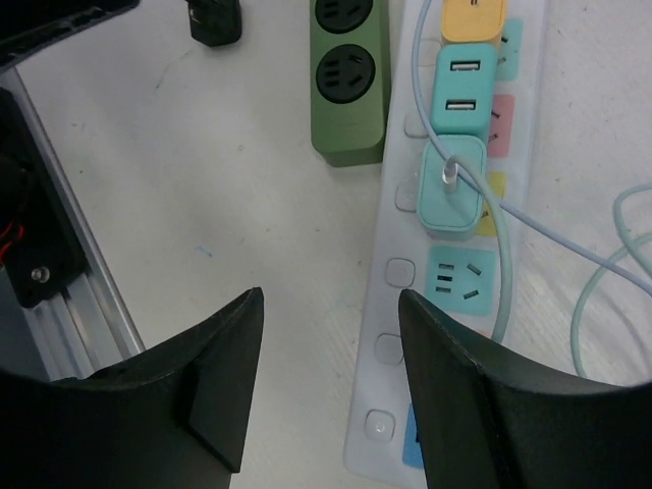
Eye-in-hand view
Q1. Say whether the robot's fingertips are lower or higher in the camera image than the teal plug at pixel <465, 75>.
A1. Lower.

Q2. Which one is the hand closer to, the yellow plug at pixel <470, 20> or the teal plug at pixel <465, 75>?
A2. The teal plug.

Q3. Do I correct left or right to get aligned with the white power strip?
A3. Right.

